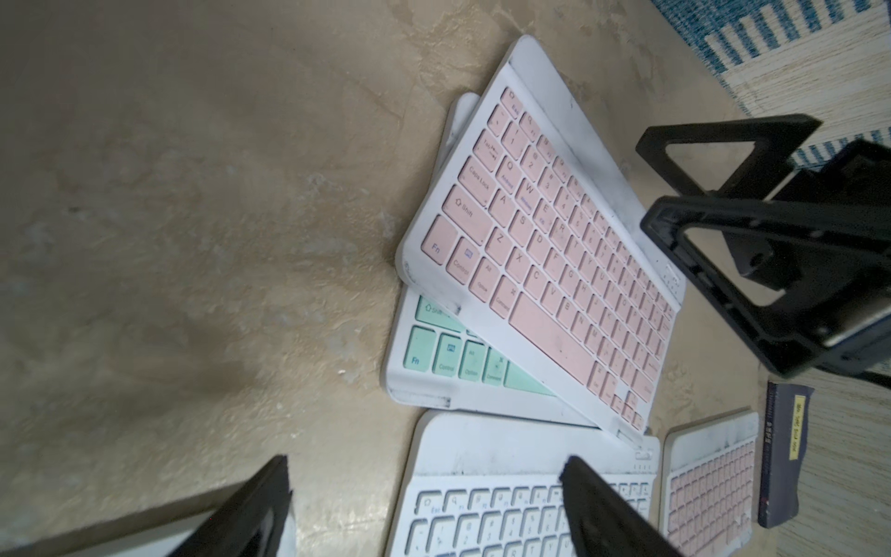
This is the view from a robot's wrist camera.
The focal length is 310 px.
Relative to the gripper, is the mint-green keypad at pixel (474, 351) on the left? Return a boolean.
False

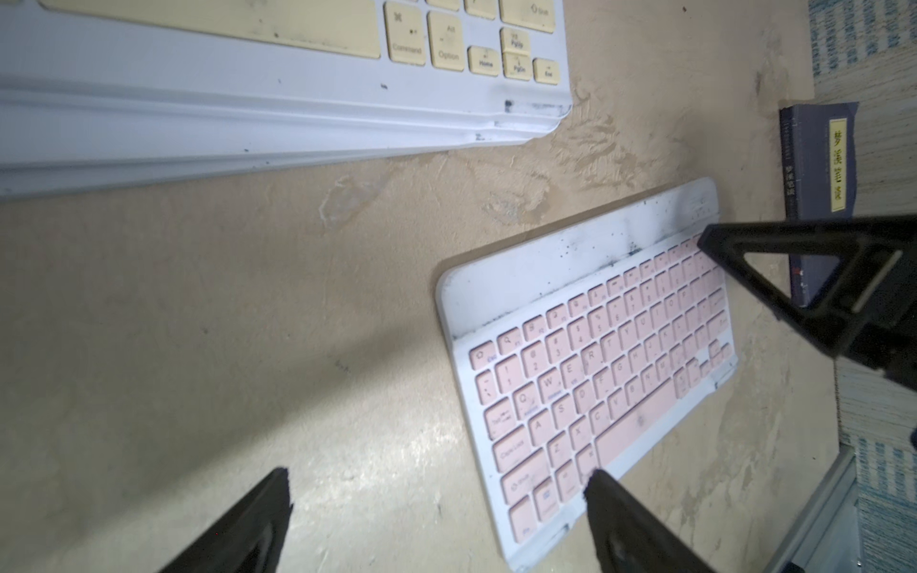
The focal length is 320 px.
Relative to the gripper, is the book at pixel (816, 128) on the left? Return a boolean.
False

